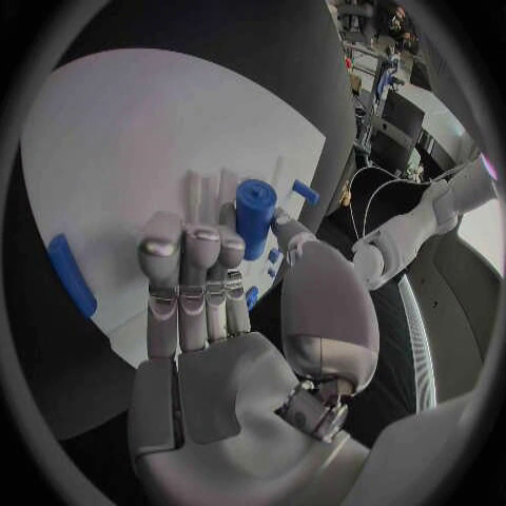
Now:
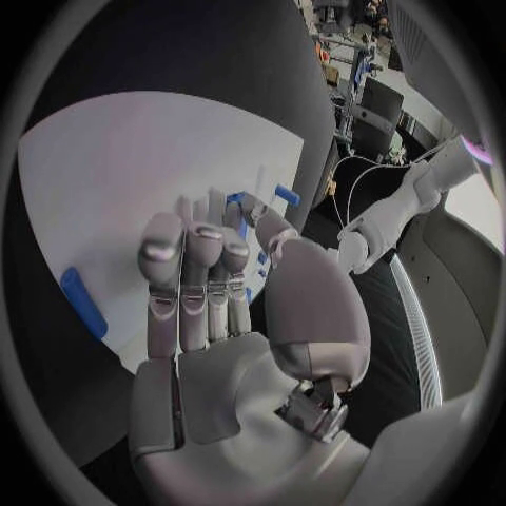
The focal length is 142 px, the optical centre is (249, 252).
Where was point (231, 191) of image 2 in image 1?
[245, 175]
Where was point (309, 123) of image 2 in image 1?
[331, 122]
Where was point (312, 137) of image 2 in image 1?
[333, 137]
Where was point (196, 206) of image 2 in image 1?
[206, 183]
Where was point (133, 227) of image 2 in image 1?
[130, 196]
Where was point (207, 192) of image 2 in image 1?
[218, 170]
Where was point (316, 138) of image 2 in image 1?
[337, 139]
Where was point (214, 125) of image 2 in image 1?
[230, 98]
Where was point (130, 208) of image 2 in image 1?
[128, 174]
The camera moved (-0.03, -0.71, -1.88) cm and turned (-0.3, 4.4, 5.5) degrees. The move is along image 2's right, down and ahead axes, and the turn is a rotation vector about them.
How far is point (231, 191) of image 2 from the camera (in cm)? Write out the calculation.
Same point in image 1: (245, 175)
Lens distortion: too large to triangulate
Depth by eye ~ 15.8 cm
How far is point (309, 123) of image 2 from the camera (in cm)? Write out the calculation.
Same point in image 1: (331, 122)
Lens distortion: too large to triangulate
Depth by eye ~ 25.5 cm
